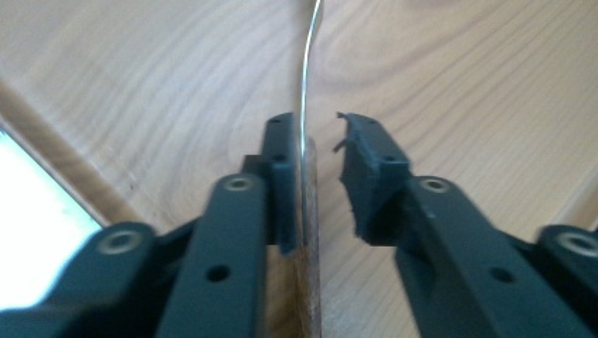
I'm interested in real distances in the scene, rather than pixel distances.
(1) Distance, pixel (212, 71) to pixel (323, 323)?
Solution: 0.116 metres
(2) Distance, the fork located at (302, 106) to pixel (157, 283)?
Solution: 0.093 metres
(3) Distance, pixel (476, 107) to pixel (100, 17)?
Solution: 0.172 metres
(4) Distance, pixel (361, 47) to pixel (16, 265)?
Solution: 0.163 metres
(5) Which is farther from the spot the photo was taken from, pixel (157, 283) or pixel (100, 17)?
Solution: Pixel (100, 17)
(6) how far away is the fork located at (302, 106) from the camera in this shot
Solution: 0.134 metres
